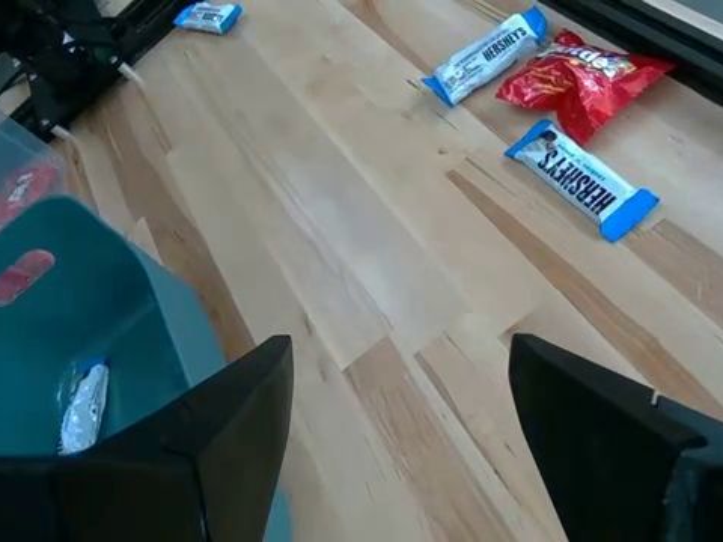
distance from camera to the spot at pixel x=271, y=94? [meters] 0.447 m
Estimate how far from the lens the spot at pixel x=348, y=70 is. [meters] 0.418 m
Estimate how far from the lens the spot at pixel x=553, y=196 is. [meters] 0.302 m
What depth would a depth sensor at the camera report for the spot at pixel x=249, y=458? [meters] 0.077 m
